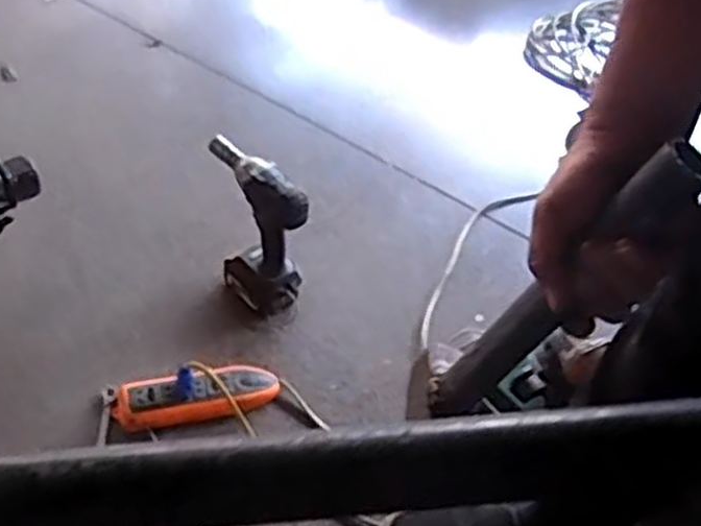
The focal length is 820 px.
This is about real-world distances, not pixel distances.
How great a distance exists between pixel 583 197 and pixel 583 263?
41mm

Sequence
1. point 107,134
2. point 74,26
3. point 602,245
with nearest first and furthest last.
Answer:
point 602,245 → point 107,134 → point 74,26

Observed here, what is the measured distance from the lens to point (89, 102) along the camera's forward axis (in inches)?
66.05

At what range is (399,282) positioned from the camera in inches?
54.71

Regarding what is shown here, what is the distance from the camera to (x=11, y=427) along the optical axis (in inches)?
44.05

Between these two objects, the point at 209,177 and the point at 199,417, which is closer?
the point at 199,417

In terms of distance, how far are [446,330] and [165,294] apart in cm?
46.1

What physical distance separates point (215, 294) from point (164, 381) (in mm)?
216

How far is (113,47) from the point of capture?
179.0 centimetres

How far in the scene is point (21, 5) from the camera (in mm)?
1837

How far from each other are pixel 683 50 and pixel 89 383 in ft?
3.14

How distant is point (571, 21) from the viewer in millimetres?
2111

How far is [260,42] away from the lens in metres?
2.00

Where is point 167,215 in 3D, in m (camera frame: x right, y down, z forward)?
(-0.317, -0.082, 1.396)

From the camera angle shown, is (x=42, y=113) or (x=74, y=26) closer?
(x=42, y=113)

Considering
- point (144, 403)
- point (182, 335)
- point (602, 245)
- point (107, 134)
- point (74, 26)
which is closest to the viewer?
point (602, 245)

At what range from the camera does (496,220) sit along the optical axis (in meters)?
1.53

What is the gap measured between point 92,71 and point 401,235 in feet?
2.57

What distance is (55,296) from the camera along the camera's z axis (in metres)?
1.26

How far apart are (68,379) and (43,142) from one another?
585 mm

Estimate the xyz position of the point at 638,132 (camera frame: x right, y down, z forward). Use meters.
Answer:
(0.174, -0.079, 0.501)

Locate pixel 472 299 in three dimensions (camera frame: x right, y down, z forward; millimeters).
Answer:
(209, 62, 1419)

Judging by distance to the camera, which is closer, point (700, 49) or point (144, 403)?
point (700, 49)
